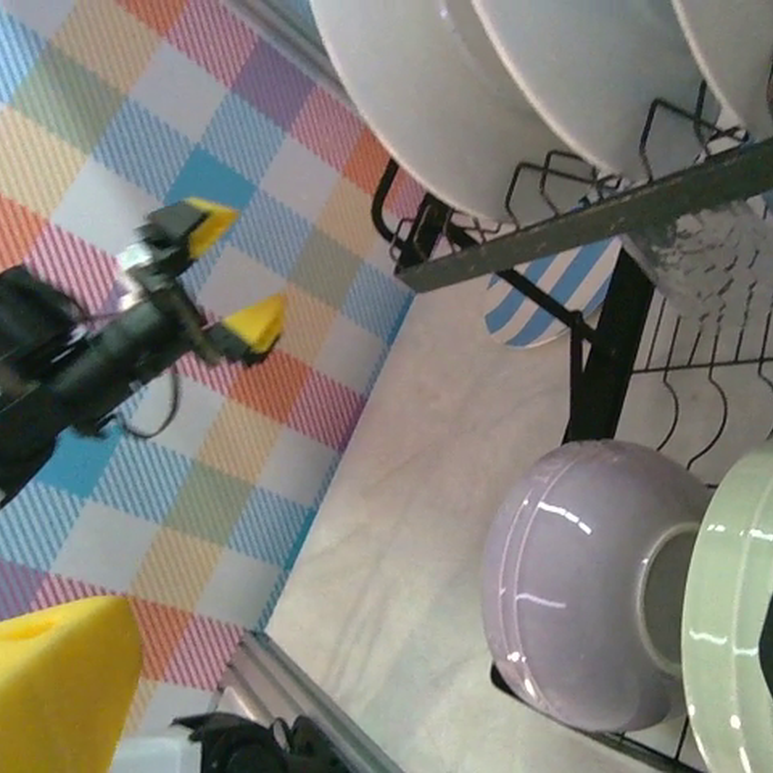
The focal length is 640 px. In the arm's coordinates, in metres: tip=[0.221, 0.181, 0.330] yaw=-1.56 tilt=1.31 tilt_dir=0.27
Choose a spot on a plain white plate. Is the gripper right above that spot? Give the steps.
Plain white plate: pixel (731, 36)
Spot straight below the gripper: right of the image
Error right in the image ≈ 0.078 m (measured parallel to the ground, though from here the point appears left of the landing spot)
Error up in the image ≈ 0.155 m
Image right, in the arm's axes = (cos(yaw), sin(yaw)) = (cos(-1.56), sin(-1.56)) = (0.011, -1.000)
Image up, in the arm's axes = (-sin(yaw), cos(yaw)) = (1.000, 0.011)
Move = error right * image right + error up * image up = 0.078 * (0.011, -1.000) + 0.155 * (1.000, 0.011) = (0.156, -0.076) m
Goal = tip + move = (0.221, 0.181) + (0.156, -0.076) = (0.377, 0.105) m
Distance to move = sqrt(0.156^2 + (-0.076)^2) = 0.174 m
Lined up (within 0.02 m)? 0.174 >= 0.02, so no
